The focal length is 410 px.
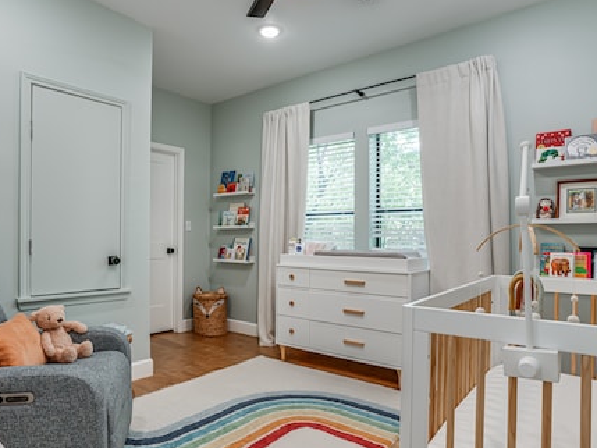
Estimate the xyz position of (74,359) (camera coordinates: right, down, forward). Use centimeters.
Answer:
(-99, 60, 169)

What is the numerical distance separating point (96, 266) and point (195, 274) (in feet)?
6.13

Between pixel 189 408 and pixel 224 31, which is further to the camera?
pixel 224 31

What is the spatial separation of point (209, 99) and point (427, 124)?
97.5 inches

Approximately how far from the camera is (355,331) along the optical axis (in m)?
2.97

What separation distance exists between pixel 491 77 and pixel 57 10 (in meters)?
2.86

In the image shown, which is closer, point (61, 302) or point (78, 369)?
point (78, 369)

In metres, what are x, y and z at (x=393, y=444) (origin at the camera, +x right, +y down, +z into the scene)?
(0.47, 1.11, 2.03)

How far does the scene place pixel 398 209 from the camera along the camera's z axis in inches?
134

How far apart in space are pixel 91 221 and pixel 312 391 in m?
1.85

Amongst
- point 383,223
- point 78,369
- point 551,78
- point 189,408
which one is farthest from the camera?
point 383,223

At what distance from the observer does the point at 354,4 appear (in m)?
2.78

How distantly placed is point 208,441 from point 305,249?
1.89 metres

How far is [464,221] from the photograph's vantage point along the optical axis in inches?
117

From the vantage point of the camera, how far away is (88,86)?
2609 mm

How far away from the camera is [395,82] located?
339 centimetres

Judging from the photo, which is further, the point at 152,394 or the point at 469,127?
the point at 469,127

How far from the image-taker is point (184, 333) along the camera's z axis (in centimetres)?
423

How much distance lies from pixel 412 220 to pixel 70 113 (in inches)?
102

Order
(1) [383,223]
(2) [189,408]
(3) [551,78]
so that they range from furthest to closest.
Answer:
(1) [383,223], (3) [551,78], (2) [189,408]

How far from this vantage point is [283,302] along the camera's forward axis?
3.39 meters

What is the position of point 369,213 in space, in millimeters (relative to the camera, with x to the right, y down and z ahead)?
(594, -82, 3519)

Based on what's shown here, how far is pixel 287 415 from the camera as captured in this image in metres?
2.30
